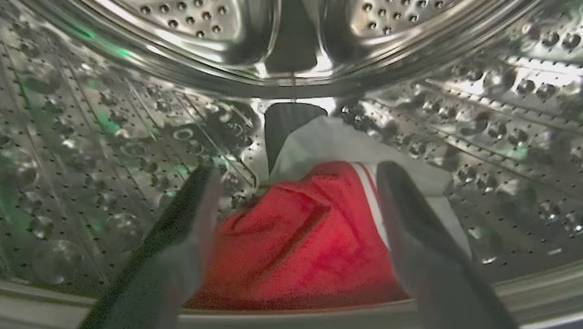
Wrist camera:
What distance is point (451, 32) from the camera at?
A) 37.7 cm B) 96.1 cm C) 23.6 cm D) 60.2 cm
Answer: A
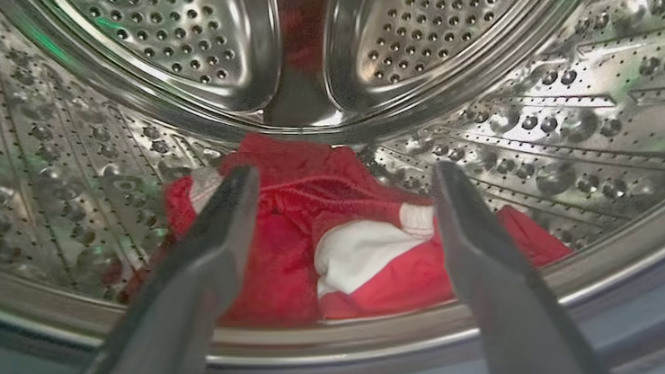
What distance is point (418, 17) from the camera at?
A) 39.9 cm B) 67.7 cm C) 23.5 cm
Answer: A
